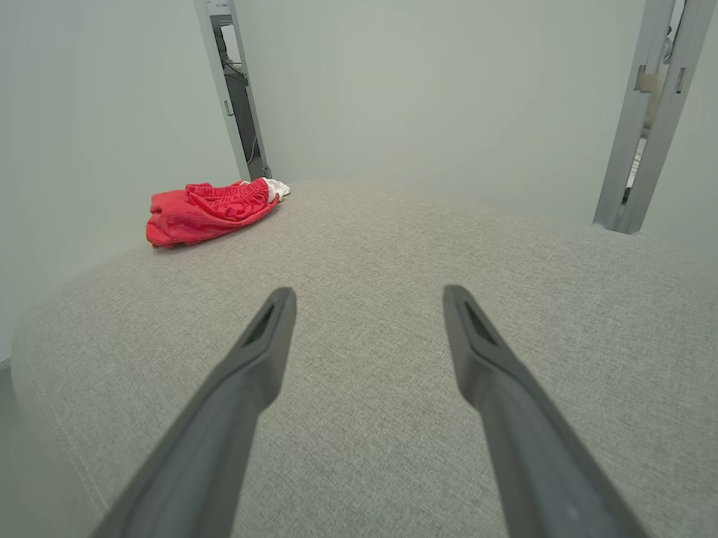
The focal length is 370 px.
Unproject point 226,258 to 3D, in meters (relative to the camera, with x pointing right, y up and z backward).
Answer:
(-0.148, 0.011, -0.415)

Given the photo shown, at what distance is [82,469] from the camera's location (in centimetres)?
25.1

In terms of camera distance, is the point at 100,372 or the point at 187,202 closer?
the point at 100,372

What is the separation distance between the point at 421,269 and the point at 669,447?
0.699ft

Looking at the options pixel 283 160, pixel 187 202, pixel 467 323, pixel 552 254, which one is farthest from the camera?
pixel 283 160

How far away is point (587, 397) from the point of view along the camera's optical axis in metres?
0.218

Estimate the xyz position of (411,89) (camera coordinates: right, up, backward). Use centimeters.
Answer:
(11.6, 39.3, -80.4)

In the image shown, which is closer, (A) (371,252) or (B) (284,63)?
(A) (371,252)

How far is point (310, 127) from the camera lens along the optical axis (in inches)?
41.54

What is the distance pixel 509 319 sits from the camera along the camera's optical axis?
0.280 m

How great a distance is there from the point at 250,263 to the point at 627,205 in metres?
0.643

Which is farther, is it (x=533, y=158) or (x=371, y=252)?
(x=533, y=158)

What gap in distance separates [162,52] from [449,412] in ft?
3.057

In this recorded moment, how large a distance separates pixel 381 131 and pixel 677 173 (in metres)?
0.589

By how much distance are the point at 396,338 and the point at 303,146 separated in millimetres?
957

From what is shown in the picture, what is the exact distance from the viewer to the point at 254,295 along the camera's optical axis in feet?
1.140

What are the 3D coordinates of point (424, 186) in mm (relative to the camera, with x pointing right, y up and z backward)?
(159, 200, -900)

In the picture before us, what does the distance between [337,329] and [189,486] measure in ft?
0.781

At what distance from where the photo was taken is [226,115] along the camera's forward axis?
36.64 inches

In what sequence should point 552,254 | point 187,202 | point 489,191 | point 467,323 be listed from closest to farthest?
point 467,323 < point 552,254 < point 187,202 < point 489,191

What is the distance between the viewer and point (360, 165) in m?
1.000

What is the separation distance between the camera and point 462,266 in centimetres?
34.5

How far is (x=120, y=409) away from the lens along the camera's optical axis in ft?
0.892
